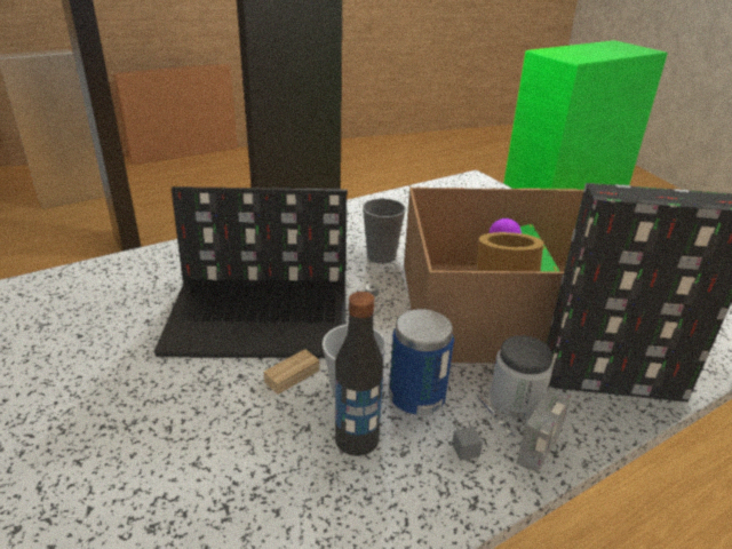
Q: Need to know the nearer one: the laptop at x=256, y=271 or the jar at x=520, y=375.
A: the jar
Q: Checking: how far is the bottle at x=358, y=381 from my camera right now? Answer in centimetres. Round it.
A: about 71cm
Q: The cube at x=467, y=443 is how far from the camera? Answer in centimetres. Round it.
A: about 76cm
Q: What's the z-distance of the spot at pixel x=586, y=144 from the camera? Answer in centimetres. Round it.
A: about 225cm
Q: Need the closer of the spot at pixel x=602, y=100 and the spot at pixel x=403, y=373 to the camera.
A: the spot at pixel x=403, y=373
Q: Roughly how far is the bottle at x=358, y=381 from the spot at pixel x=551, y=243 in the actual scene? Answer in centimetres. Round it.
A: about 63cm
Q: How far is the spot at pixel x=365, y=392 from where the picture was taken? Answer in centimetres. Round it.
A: about 72cm
